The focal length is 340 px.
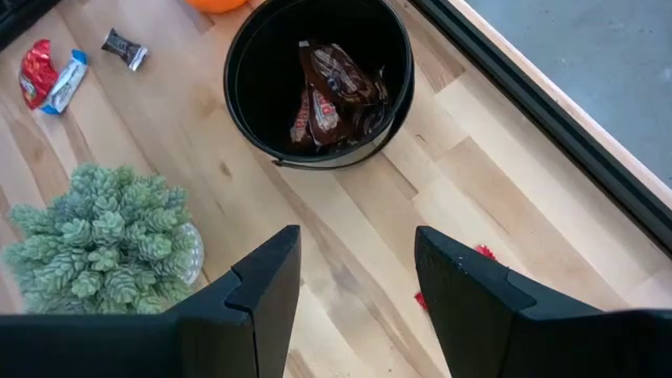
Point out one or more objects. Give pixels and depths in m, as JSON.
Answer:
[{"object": "black bucket", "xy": [318, 85], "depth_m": 0.317}]

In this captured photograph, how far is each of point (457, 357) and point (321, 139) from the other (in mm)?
253

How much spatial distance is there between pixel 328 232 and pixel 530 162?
20.6cm

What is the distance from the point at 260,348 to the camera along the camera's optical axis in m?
0.066

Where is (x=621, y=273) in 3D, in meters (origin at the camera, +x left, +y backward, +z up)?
(-0.247, -0.291, -0.075)

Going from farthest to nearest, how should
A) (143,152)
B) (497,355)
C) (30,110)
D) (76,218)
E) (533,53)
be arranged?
1. (533,53)
2. (30,110)
3. (143,152)
4. (76,218)
5. (497,355)

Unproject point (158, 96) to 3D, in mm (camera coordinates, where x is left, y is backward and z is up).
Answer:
(217, -417, 111)

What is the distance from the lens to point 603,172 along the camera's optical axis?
296 millimetres

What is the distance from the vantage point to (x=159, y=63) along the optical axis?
42.5 cm

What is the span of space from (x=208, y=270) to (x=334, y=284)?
0.138 meters

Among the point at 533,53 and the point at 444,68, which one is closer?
the point at 444,68

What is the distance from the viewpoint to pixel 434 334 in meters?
0.311

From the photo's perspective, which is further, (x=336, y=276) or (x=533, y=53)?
(x=533, y=53)

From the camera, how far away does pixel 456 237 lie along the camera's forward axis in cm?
32.2

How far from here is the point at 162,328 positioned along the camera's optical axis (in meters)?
0.036

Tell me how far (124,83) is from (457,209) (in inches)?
16.80

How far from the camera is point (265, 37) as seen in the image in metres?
0.291

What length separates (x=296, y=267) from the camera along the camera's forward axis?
9.6cm
